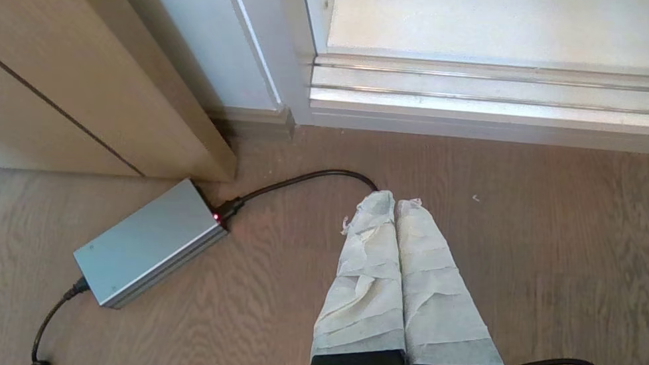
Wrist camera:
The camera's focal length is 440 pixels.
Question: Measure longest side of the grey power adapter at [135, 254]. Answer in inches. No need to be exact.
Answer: 8

